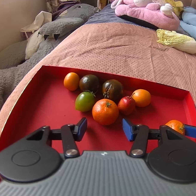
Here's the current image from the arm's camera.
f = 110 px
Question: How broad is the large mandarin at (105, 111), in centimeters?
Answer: ~4.0 centimeters

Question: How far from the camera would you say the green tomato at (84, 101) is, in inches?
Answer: ~6.7 inches

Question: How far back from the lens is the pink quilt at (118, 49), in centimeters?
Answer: ~30.8 centimeters

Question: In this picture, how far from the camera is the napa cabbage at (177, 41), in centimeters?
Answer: ~34.7 centimeters

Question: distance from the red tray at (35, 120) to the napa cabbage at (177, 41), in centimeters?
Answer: ~52.2 centimeters

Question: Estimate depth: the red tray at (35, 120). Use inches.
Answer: ~6.3 inches

